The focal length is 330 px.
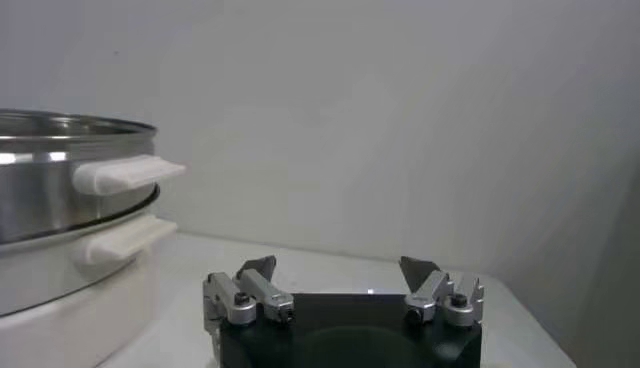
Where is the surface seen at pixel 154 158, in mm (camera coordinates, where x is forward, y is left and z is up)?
(316, 164, 26)

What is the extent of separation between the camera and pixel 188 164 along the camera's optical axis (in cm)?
61.3

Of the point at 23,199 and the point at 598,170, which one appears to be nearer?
the point at 23,199

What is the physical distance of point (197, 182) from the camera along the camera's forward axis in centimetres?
61.8

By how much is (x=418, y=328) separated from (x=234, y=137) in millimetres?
516

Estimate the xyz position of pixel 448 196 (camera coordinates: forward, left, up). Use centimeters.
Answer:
(56.4, -21.5, -1.9)

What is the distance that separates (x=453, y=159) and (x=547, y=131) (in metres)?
0.150

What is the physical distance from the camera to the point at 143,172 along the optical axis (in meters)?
0.277

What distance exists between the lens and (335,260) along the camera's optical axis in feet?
1.962

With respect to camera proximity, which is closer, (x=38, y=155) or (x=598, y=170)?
(x=38, y=155)

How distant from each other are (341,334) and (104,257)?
0.220 metres

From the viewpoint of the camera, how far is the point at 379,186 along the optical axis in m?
0.575

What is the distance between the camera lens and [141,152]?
1.016ft

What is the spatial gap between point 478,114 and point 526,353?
348 millimetres

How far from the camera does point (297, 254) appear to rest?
1.976 ft

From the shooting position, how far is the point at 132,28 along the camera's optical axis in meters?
0.583

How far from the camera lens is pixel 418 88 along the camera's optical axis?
1.745 ft

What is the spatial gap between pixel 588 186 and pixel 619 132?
0.092m

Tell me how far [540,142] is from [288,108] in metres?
0.420

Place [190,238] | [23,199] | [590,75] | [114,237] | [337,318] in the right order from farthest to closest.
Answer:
1. [190,238]
2. [590,75]
3. [114,237]
4. [23,199]
5. [337,318]

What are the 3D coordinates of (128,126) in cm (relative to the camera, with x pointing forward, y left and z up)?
(41.5, 24.9, 7.5)

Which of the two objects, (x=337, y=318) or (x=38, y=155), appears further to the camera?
(x=38, y=155)

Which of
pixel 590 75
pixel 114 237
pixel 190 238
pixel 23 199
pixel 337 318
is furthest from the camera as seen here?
pixel 190 238
